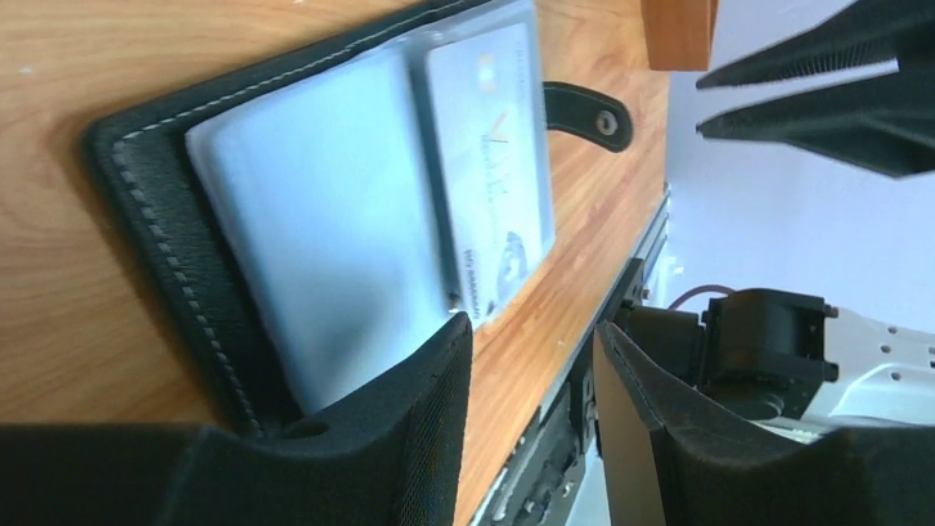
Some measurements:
the pale grey credit card at (490, 127) vs the card holder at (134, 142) nearest fingers - the pale grey credit card
